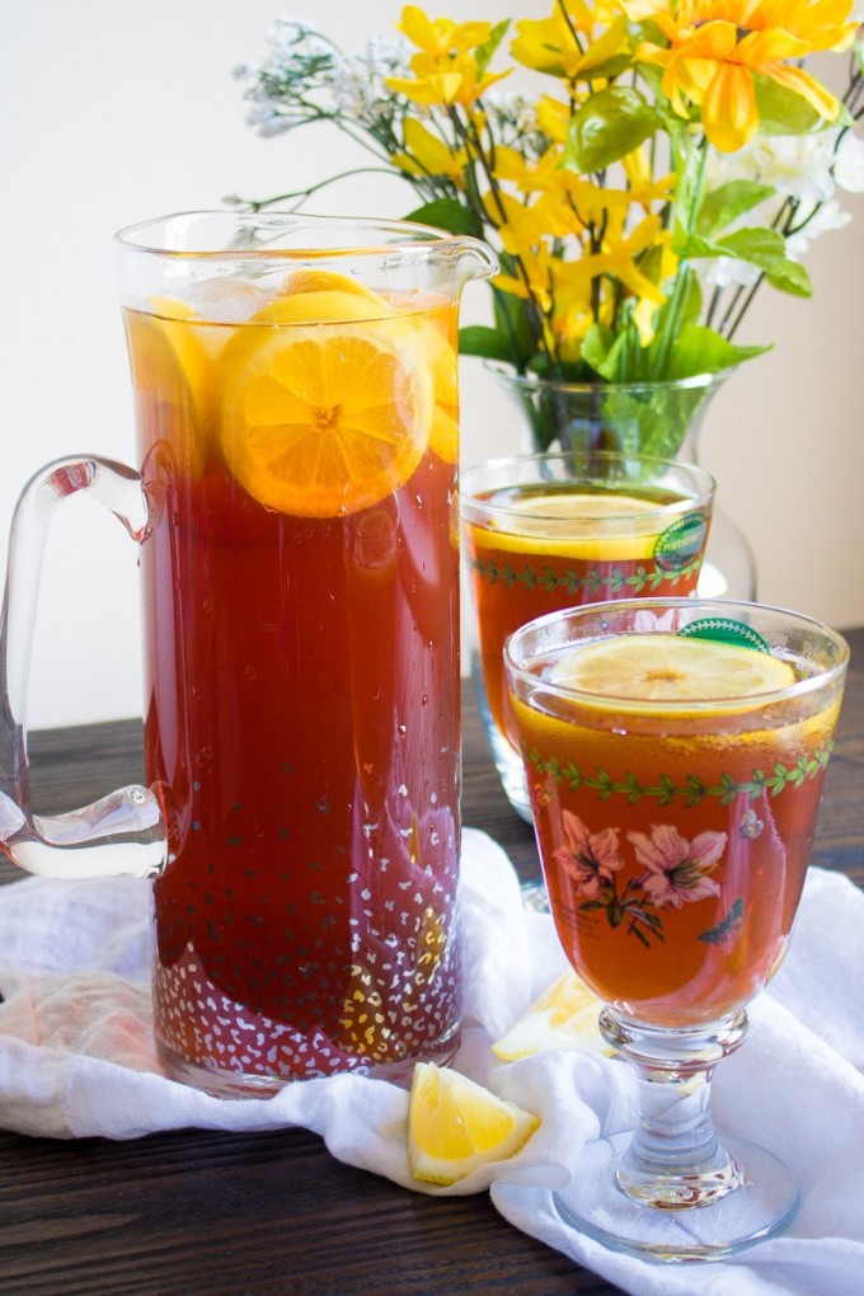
Question: Distance from the glass vase near (x=643, y=436) to the lemon wedge near (x=459, y=1125)?
Answer: 289 millimeters.

Question: Estimate depth: the floating lemon slice near (x=671, y=670).
Answer: 614 millimeters.

Question: Camera-to-glass vase range?
Answer: 833 millimeters.

Question: Let me know the depth of the footed goblet near (x=676, y=879).
Answer: 590 millimeters.

Question: Work out how far the footed goblet near (x=676, y=879) is from the floating lemon slice near (x=671, y=670).
Answer: 54 millimeters.

Question: Can you tell how far the goblet stem near (x=676, y=1156) is from the camera?
Answer: 614 millimeters.

